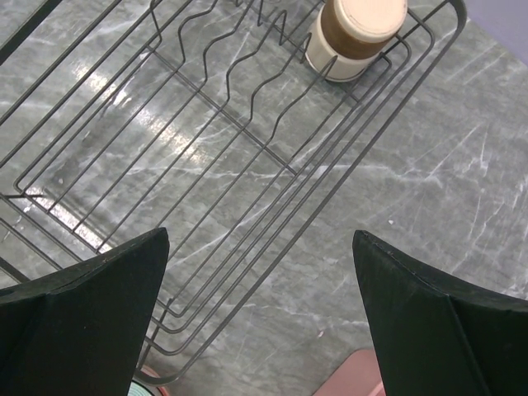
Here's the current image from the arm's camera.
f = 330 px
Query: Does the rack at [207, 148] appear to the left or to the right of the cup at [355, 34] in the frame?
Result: Left.
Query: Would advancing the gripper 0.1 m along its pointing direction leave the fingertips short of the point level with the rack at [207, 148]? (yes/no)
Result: Yes.
